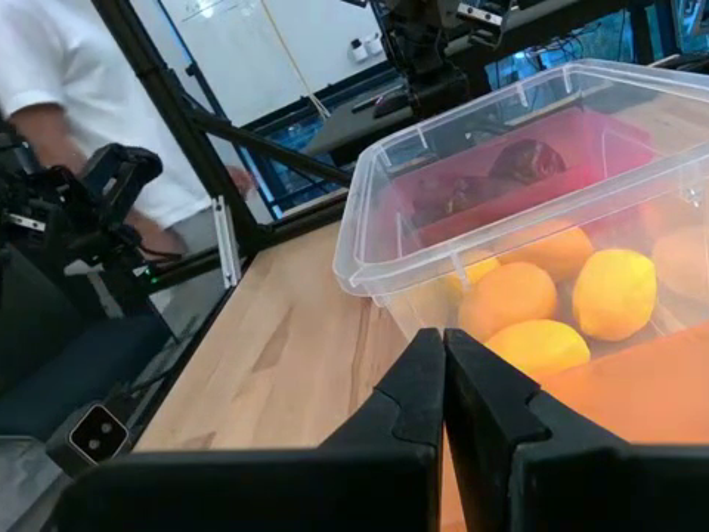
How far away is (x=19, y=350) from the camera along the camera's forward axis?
1686mm

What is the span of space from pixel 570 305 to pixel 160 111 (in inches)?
26.98

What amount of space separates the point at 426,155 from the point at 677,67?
522 mm

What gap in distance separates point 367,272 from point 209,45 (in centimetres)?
345.1

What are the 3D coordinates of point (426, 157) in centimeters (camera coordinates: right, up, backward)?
(6.1, 9.1, -39.5)

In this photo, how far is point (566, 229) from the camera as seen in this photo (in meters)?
0.16

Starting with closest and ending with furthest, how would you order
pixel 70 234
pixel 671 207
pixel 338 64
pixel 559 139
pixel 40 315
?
pixel 671 207
pixel 559 139
pixel 70 234
pixel 40 315
pixel 338 64

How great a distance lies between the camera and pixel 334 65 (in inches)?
125.34

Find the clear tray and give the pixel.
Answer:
[557,163]

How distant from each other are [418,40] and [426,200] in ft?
0.80

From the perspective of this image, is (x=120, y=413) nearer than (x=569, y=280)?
No

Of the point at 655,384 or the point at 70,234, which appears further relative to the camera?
the point at 70,234

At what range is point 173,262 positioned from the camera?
35.80 inches

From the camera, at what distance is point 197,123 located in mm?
729

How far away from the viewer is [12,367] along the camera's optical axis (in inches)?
65.22

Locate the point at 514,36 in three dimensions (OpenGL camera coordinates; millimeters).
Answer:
(320, 458, -921)

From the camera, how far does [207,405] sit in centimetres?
45.8

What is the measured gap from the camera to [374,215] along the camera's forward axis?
27.4 centimetres
